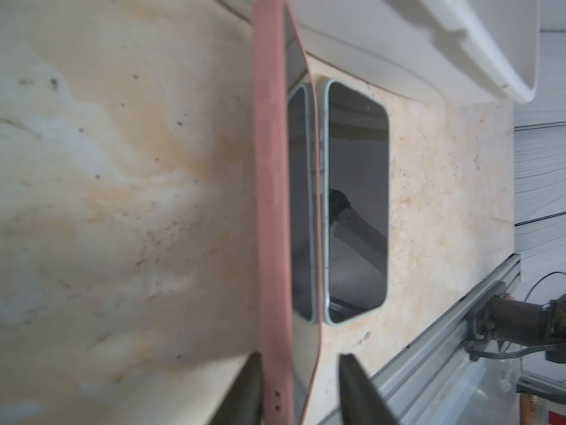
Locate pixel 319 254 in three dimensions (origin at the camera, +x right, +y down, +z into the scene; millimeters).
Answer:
(22, 24, 138)

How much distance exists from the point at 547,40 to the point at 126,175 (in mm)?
844

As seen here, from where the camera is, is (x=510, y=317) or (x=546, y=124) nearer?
(x=510, y=317)

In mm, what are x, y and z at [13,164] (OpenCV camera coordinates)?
(-80, -13, 76)

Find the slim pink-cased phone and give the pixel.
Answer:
(274, 220)

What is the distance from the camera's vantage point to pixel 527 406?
0.531 meters

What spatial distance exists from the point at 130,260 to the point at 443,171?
324 mm

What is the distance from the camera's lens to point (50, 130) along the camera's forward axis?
3.19 inches

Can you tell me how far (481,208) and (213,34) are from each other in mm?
453

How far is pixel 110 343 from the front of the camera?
3.41 inches

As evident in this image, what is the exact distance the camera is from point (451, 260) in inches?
11.78

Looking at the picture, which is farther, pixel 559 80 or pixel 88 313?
pixel 559 80

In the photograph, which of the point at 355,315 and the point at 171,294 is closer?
the point at 171,294

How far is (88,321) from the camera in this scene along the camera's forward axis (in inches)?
3.29

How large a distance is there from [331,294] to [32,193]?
14.0cm

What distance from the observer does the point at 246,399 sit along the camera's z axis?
0.215 feet

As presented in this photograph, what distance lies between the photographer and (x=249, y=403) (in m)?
0.065

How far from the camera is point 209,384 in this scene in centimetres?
10.7
